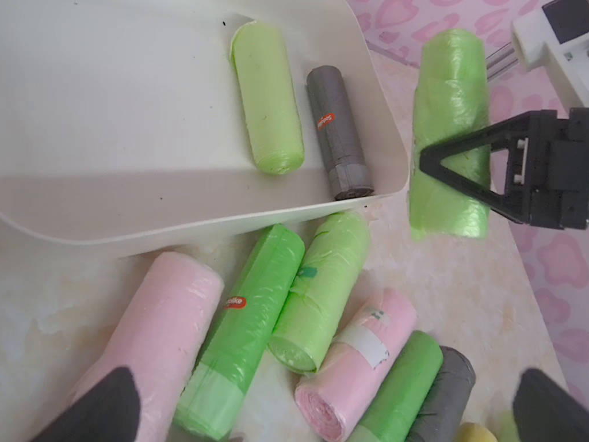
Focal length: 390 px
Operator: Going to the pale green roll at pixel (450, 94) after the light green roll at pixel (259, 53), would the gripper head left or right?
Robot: right
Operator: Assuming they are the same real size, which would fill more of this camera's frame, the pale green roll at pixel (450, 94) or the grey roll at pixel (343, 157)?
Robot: the pale green roll
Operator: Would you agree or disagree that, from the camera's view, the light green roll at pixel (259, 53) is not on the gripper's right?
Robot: agree
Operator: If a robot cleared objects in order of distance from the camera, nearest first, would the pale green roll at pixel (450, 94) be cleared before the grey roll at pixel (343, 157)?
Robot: yes
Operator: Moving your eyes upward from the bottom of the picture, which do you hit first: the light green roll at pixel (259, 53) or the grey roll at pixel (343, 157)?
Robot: the grey roll
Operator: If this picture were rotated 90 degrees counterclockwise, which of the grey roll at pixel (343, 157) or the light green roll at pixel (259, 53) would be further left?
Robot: the light green roll
